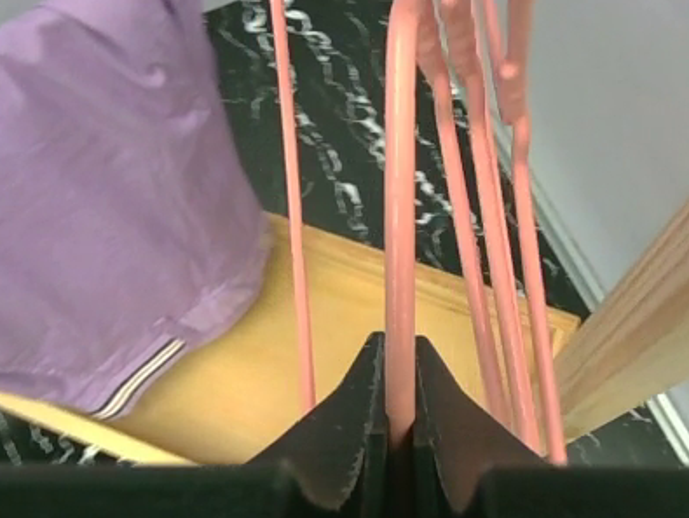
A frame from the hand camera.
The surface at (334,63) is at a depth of 29.1 inches.
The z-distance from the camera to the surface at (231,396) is 23.9 inches.
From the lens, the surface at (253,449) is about 23.2 inches away.
